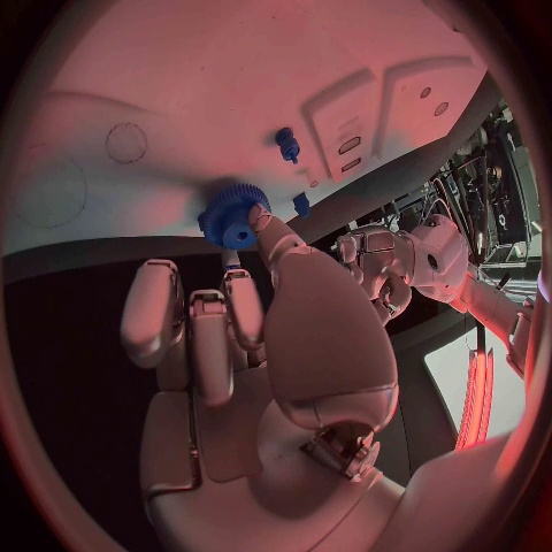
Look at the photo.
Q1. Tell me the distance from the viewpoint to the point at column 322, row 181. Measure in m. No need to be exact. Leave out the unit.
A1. 0.17

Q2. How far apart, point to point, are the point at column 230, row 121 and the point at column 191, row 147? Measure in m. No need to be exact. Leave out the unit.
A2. 0.03

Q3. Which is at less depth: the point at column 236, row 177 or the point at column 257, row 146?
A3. point at column 257, row 146

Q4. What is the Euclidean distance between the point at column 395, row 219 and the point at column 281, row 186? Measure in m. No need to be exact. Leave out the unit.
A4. 1.41

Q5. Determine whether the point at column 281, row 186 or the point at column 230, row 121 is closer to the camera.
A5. point at column 230, row 121

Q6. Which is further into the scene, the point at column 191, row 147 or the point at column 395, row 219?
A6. point at column 395, row 219

